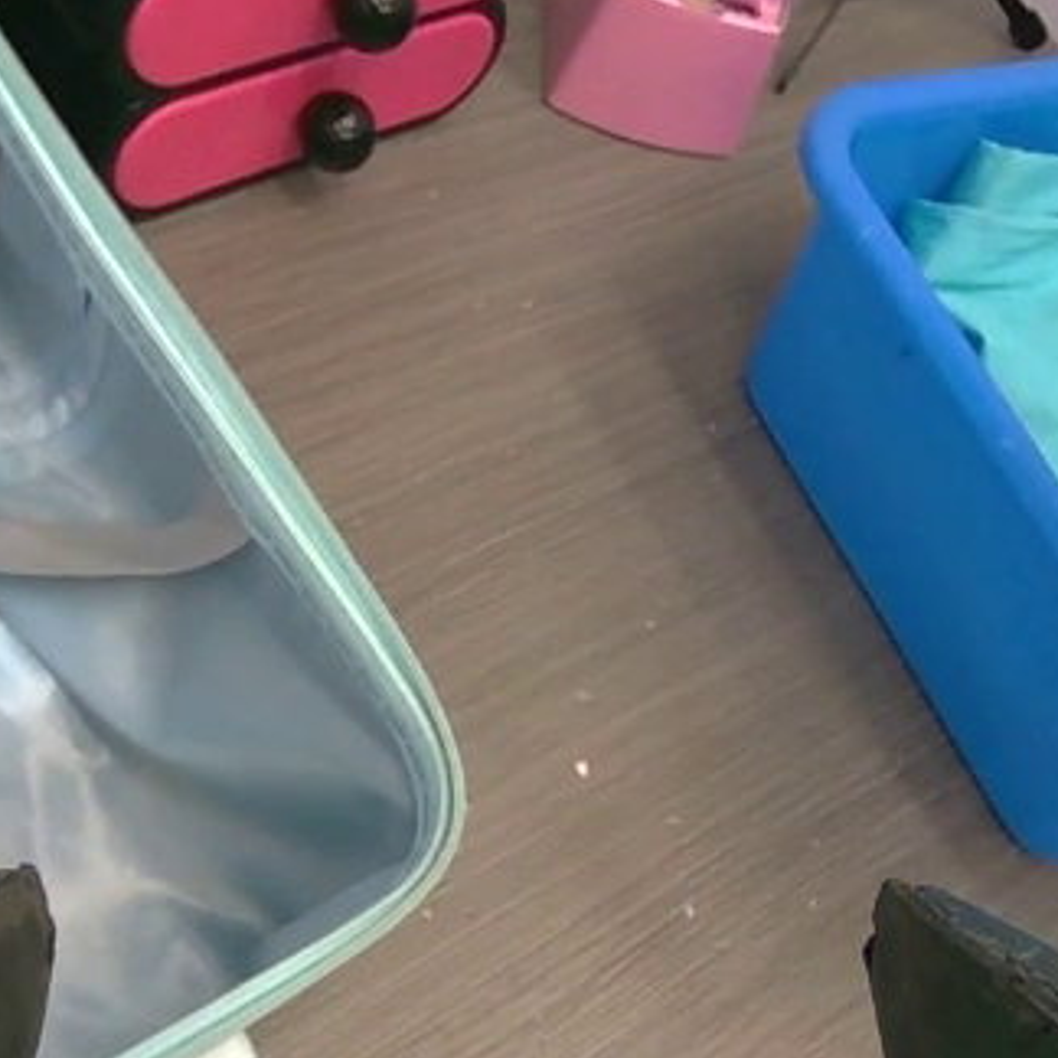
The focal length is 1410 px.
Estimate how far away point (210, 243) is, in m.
0.545
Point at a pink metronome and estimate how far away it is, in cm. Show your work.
Pixel: (667, 4)
Opposite edges: (546, 47), (775, 47)
Size in the image = 775 - 546 = 229 px
Physical size ≈ 9.9 cm
Distance from the camera = focal length * physical size / size in the image = 1410 * 9.9 / 229 = 61.0 cm
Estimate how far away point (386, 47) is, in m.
0.495
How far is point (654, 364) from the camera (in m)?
0.590
